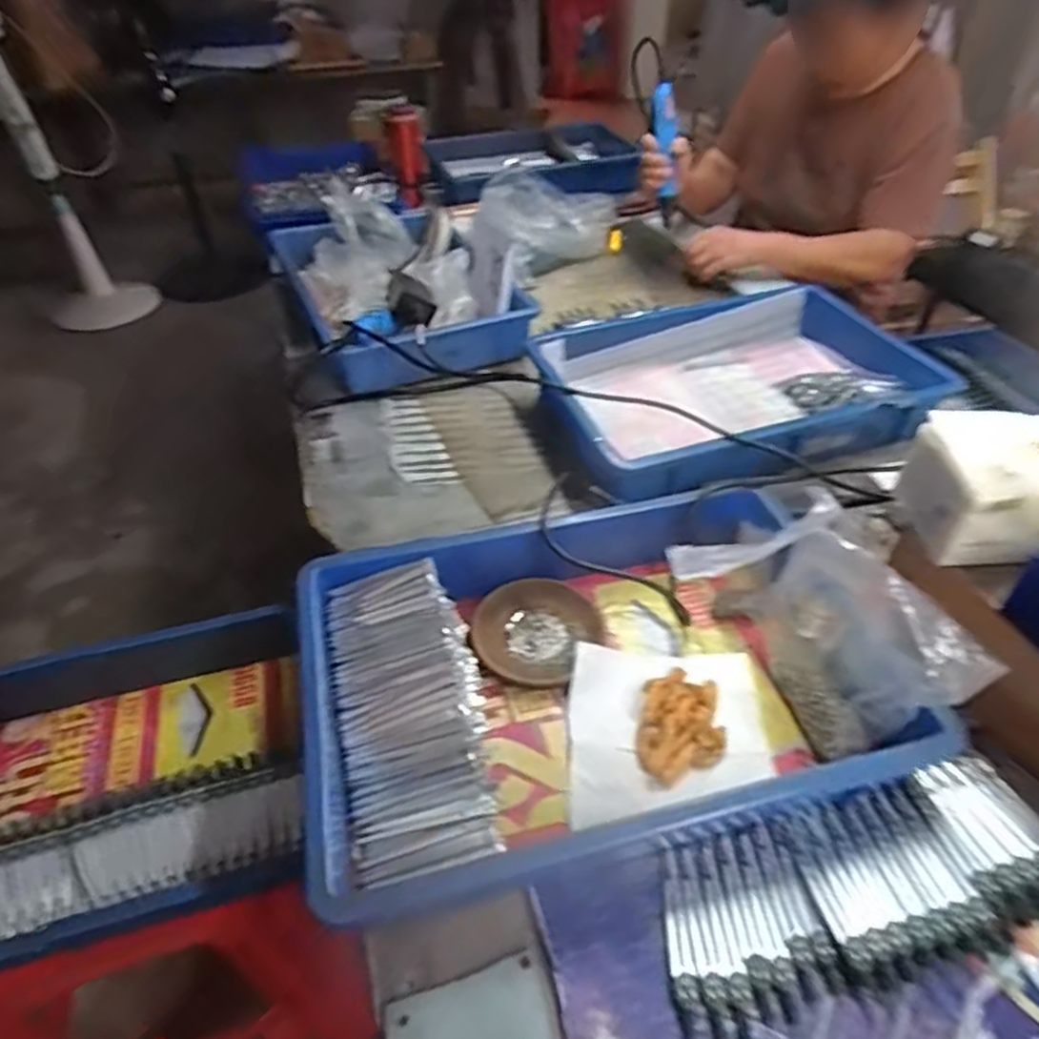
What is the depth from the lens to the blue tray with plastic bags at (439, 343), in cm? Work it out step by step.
Opposite edges: (295, 301), (536, 301)
Real size across the line of sight ≈ 35.2 cm
Size in pixels = 536 − 295 = 241 px
Focal length ≈ 690 px
Depth = focal length × real size / size in pixels = 690 × 35.2 / 241 = 100.8 cm
